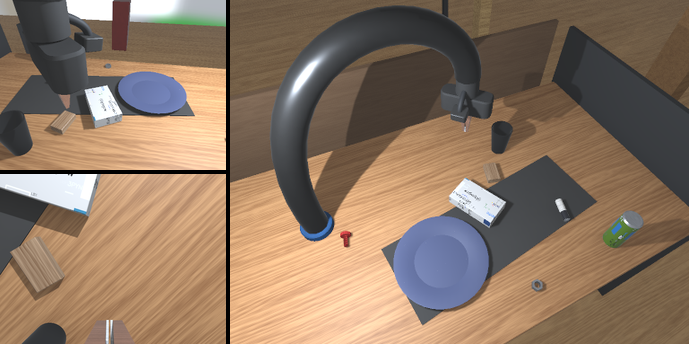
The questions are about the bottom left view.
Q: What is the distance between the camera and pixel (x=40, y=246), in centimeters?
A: 25.0 cm
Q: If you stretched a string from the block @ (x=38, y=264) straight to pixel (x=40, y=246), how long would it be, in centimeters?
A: 2.5 cm
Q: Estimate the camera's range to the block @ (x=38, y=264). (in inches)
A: 10.0 in
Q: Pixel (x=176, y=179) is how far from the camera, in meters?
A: 0.257 m
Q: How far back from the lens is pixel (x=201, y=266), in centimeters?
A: 27.8 cm
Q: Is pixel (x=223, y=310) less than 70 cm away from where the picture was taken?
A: yes
